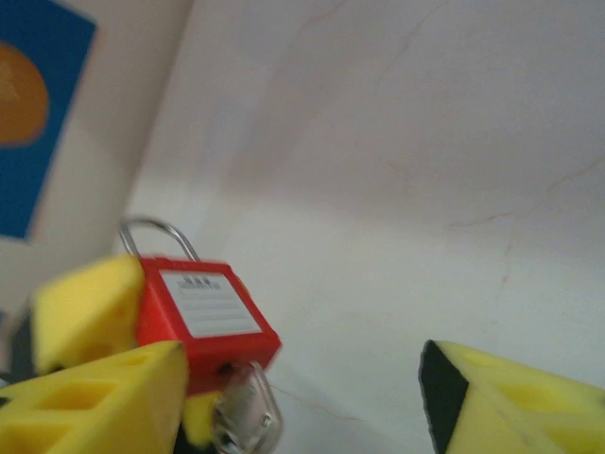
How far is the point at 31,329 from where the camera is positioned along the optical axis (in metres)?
0.12

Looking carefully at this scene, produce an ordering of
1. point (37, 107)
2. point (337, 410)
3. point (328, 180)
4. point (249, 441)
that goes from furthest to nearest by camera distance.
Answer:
point (37, 107), point (328, 180), point (337, 410), point (249, 441)

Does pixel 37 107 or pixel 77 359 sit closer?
pixel 77 359

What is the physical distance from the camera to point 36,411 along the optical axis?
0.06m

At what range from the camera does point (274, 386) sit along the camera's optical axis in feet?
0.97

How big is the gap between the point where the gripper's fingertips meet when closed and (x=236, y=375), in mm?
36

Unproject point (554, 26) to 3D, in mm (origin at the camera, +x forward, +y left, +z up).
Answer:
(203, -140, 111)

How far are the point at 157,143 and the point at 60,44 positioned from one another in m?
0.23

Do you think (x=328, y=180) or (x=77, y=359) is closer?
(x=77, y=359)

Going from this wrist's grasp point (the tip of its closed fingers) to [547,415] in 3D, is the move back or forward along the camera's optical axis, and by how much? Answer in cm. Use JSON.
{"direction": "back", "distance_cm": 3.4}

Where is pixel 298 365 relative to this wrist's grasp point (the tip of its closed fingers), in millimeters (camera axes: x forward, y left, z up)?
(189, 3, -72)

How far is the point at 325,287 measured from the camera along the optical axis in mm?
282

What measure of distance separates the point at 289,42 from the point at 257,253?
0.777ft

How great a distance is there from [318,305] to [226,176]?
221 millimetres

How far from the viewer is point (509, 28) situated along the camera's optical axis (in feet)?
0.73

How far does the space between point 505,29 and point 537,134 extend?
0.08 m

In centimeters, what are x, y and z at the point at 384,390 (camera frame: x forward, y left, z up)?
(22.6, -5.1, -10.0)

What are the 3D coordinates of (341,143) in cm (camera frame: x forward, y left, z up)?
(30.7, -3.4, 6.9)

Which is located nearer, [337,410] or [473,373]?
[473,373]

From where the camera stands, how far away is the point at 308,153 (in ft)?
1.10

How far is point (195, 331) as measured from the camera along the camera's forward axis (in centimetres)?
10.9

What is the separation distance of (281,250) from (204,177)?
0.671 feet

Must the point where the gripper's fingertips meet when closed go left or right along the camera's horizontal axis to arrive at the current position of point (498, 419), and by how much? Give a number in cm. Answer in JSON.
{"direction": "right", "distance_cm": 3.1}

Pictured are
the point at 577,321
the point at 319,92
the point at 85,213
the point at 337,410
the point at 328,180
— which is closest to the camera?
the point at 577,321

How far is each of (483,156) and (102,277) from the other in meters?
0.20

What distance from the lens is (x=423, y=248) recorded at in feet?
0.75

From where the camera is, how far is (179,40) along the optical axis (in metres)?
0.75
